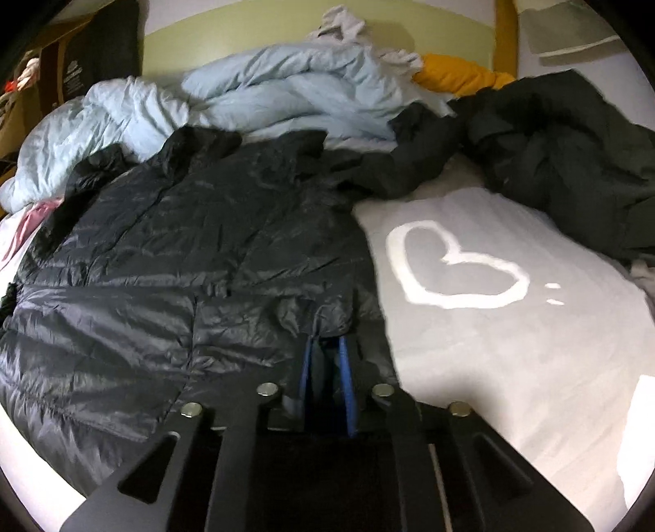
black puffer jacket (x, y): (172, 262)
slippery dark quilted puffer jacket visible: Yes.
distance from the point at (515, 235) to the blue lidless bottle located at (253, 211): Not in the image.
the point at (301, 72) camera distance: 17.1 inches.
